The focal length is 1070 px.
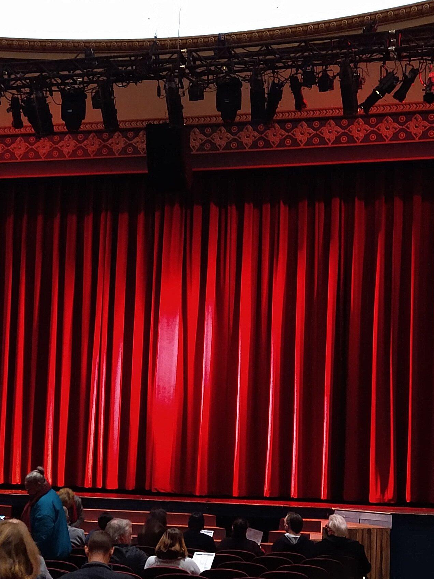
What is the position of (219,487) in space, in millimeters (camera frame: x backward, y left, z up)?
(-13524, -28, -2529)

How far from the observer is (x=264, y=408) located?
13.5 meters

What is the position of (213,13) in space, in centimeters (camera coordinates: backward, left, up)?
(-1380, 4, 349)

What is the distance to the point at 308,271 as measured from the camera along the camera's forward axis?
1372 centimetres

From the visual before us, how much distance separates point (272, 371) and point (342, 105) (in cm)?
353

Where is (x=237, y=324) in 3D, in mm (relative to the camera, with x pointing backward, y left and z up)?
(-13948, -271, -459)

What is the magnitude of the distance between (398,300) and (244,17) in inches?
160

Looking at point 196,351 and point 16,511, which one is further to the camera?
point 196,351

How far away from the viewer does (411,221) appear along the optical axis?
13.3 metres

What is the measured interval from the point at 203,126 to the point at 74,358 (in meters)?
3.71

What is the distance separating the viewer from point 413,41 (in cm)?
1000

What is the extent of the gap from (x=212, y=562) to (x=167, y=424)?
6.93 meters

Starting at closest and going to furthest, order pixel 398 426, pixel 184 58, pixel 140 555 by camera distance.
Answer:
pixel 140 555
pixel 184 58
pixel 398 426

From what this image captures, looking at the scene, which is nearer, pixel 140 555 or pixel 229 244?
pixel 140 555

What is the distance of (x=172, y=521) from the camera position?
12.2 m

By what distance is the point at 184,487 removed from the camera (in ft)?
44.7

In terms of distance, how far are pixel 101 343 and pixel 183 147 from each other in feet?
12.1

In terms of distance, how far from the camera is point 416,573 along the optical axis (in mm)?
10685

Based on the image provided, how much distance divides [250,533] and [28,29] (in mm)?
7644

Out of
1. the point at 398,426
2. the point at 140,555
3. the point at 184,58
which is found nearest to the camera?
the point at 140,555

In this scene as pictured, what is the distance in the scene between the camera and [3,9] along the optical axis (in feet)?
46.8

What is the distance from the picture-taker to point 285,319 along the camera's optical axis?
1372 centimetres

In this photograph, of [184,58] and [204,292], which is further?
[204,292]
